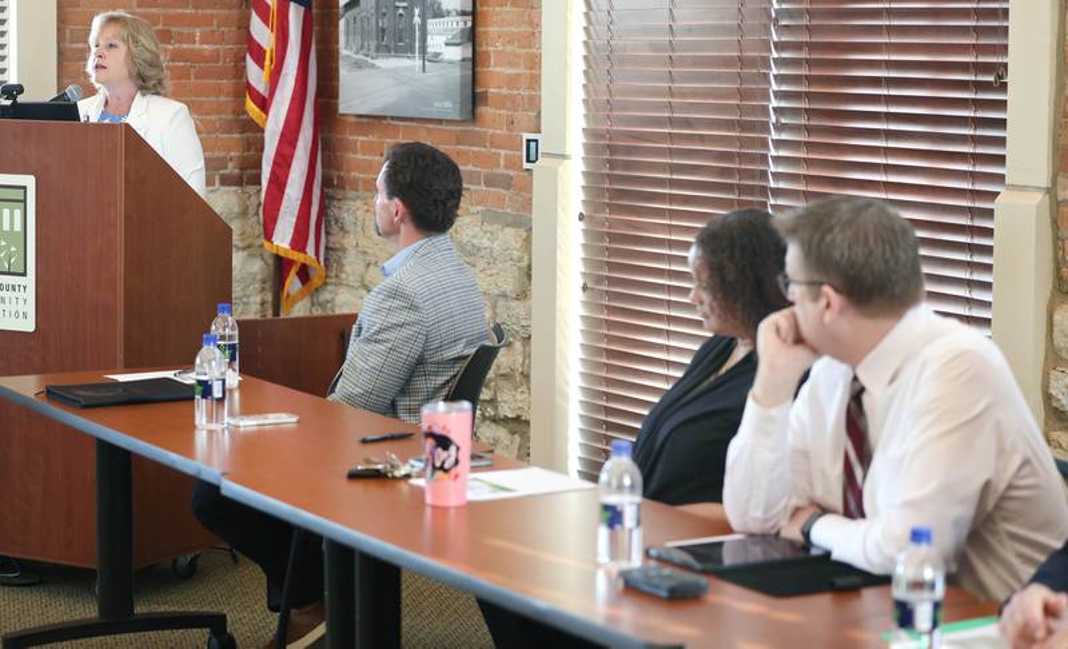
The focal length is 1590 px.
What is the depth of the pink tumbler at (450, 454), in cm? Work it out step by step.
Edge pixels: (446, 401), (446, 507)
Real span across the line of sight ≈ 18.9 cm
Span in pixels = 507 - 401 = 106 px
Distance from the camera = focal length × real span / span in pixels = 1590 × 18.9 / 106 = 283.5 cm
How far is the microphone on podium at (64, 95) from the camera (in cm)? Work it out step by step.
Edge pixels: (51, 97), (81, 98)
Real span across the line of sight ≈ 9.3 cm
Span in pixels = √((81 - 51)² + (98 - 97)²) = 30 px
Distance from the camera = focal length × real span / span in pixels = 1590 × 9.3 / 30 = 492.9 cm
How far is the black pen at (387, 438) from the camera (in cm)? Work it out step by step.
Edge pixels: (359, 440), (414, 434)
Real span across the line of sight ≈ 12.1 cm
Span in pixels = √((414 - 359)² + (440 - 434)²) = 55 px
Distance from the camera = focal length × real span / span in pixels = 1590 × 12.1 / 55 = 349.8 cm
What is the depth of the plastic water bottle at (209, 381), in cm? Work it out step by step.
Edge pixels: (210, 332), (211, 429)
Real span across the line of sight ≈ 22.4 cm
Span in pixels = √((211 - 210)² + (429 - 332)²) = 97 px
Distance from the camera = focal length × real span / span in pixels = 1590 × 22.4 / 97 = 367.2 cm
